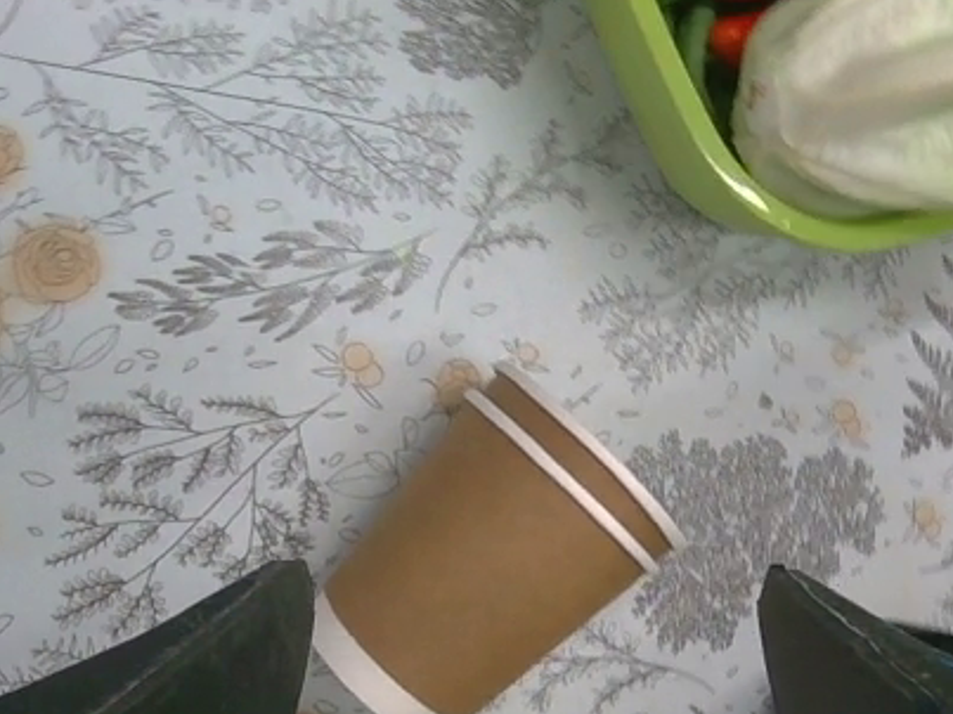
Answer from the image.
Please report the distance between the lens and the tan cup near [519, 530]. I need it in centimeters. 27.5 centimeters
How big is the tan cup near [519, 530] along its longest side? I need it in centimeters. 10.6 centimeters
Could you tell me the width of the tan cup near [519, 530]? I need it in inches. 2.8 inches
